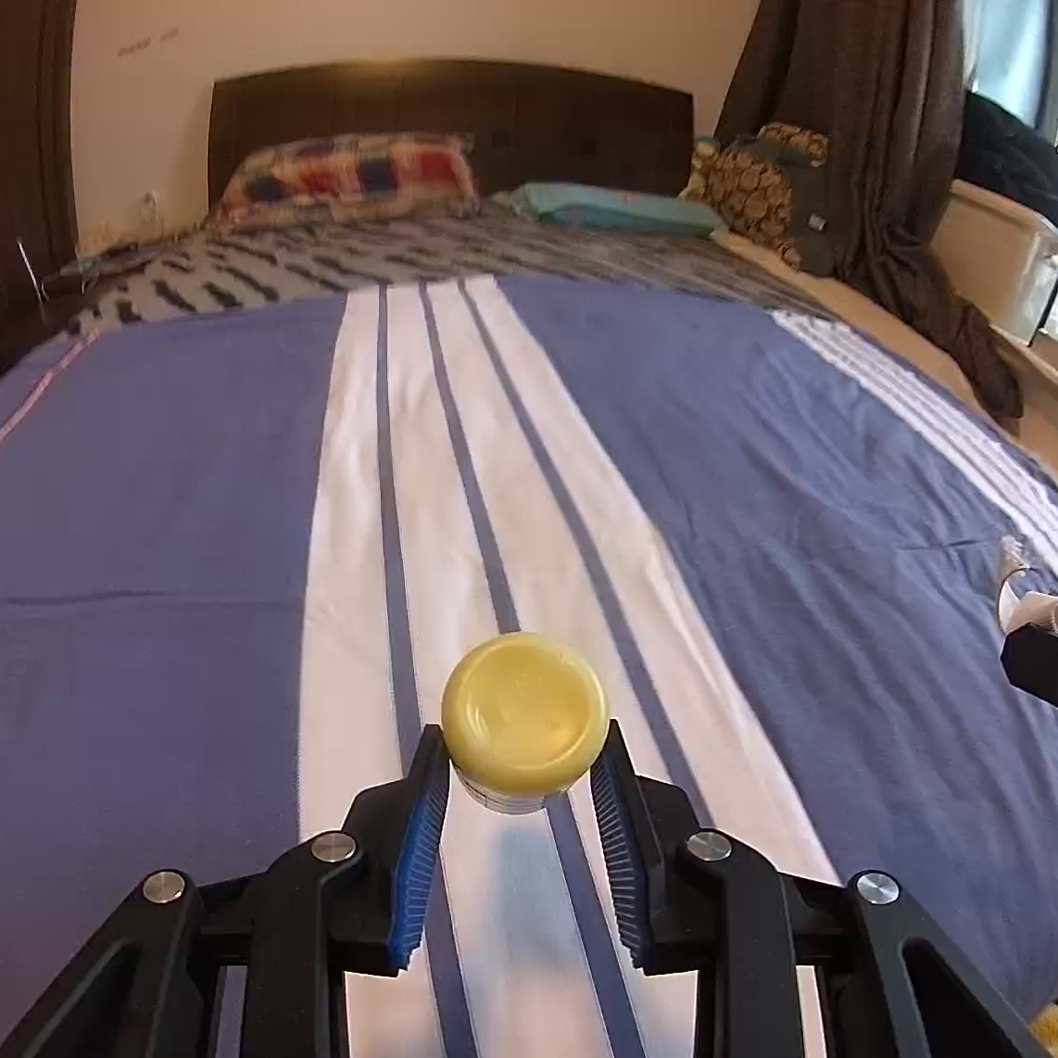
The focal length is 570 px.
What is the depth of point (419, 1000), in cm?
15.4
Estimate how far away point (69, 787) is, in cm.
18.5
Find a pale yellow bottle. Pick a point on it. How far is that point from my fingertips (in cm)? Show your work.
Where the fingertips would meet: pixel (522, 746), depth ≈ 13.1 cm
Pale yellow bottle: pixel (523, 712), depth ≈ 9.5 cm
Forward = object depth - fingertip depth = 9.5 - 13.1 = -3.6 cm
Right of the fingertips ≈ 0.0 cm
Down from the fingertips ≈ -1.5 cm
Straight-line distance = √(forward² + right² + down²) = √((-3.6)² + 0.0² + (-1.5)²) = 3.9 cm
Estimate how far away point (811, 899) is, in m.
0.068
